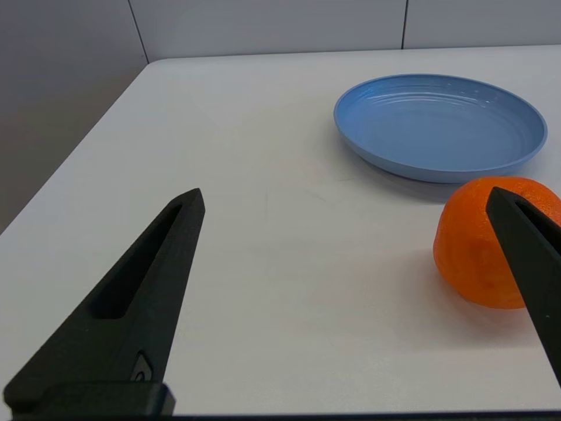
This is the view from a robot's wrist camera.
the spot at pixel <229, 270> or the spot at pixel <279, 199> farther away: the spot at pixel <279, 199>
camera range to the spot at pixel <208, 252>: 28.5 centimeters
distance camera to the spot at pixel <102, 257>: 29.4 centimeters
distance from camera to the spot at pixel <103, 194>: 35.4 centimeters
the spot at pixel <26, 255> camera range: 30.4 centimeters
the spot at pixel <10, 27> camera range: 61.0 centimeters
